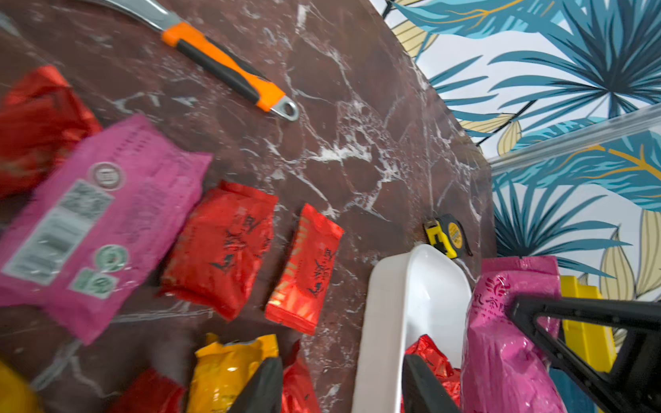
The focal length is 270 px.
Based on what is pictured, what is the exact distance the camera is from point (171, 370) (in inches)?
7.09

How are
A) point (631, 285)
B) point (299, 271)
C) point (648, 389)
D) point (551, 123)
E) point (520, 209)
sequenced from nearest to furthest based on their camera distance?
point (648, 389) → point (299, 271) → point (631, 285) → point (551, 123) → point (520, 209)

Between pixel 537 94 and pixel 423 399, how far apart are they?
74.3 cm

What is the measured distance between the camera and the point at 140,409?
146 mm

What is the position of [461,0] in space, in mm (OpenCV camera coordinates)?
(227, -334, 466)

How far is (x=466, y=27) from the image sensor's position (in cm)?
50.0

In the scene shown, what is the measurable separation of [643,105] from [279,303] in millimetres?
859

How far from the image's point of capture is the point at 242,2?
0.914 feet

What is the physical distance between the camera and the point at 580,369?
139 mm

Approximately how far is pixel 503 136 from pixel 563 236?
0.278 m

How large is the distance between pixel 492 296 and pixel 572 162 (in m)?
0.725

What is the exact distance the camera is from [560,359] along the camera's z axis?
0.146 m

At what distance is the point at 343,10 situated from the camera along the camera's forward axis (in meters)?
0.398

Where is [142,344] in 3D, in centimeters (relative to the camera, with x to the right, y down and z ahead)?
(-12.0, 8.3, 17.3)

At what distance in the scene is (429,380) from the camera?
0.248 feet

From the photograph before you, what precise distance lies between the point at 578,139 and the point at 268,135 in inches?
31.08

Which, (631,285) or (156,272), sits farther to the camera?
(631,285)

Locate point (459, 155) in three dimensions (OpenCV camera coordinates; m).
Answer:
(0.293, -0.107, 0.600)

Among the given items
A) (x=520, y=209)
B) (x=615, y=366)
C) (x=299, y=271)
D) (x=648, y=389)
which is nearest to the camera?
(x=648, y=389)

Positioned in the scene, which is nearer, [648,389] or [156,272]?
[648,389]

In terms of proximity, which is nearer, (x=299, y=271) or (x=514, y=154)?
(x=299, y=271)

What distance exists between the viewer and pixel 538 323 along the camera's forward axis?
156 millimetres

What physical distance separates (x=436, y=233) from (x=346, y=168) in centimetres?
19.2
